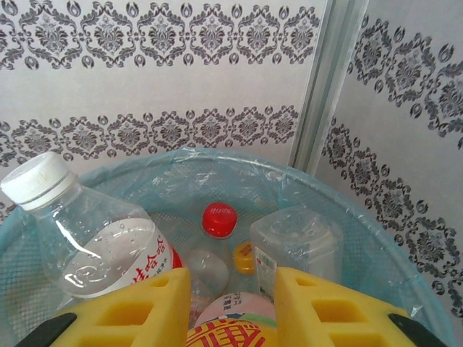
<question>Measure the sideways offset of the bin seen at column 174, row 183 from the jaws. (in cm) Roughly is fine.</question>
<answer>Something like 5 centimetres to the left.</answer>
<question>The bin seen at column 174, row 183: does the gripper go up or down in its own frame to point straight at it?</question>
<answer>Go down.</answer>
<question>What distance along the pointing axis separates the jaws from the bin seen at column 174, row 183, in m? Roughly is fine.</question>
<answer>0.15 metres ahead.</answer>
